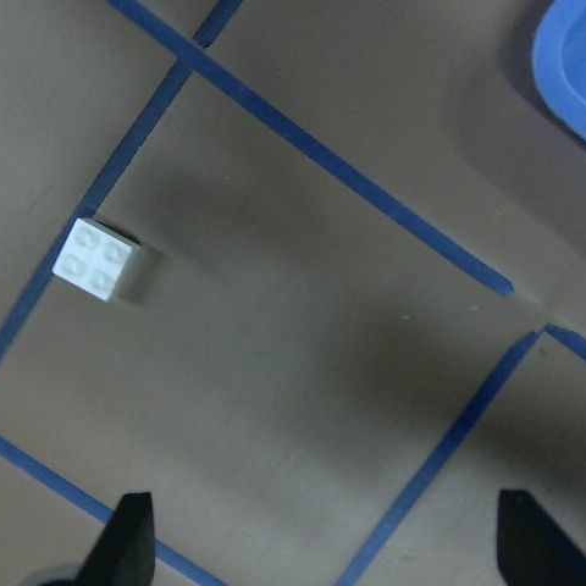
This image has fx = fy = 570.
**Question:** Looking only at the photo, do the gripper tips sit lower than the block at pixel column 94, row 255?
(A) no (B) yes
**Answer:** (B) yes

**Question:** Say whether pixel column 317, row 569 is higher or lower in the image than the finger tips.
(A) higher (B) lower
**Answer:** (B) lower

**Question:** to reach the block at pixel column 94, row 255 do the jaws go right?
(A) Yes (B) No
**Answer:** (B) No

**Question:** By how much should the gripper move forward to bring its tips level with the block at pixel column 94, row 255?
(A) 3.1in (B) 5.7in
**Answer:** (B) 5.7in

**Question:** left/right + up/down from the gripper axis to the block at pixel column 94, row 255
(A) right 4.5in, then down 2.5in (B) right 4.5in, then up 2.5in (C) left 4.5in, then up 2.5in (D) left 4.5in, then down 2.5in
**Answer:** (C) left 4.5in, then up 2.5in

